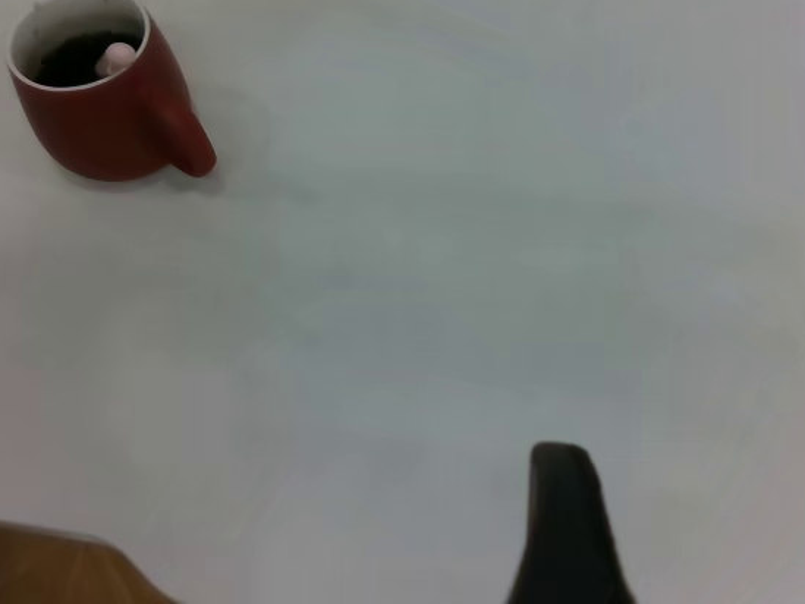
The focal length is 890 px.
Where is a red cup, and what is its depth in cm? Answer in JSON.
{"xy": [101, 107], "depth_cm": 52.9}
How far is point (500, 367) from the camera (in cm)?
51.2
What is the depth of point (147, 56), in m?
0.52
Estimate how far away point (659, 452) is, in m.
0.49
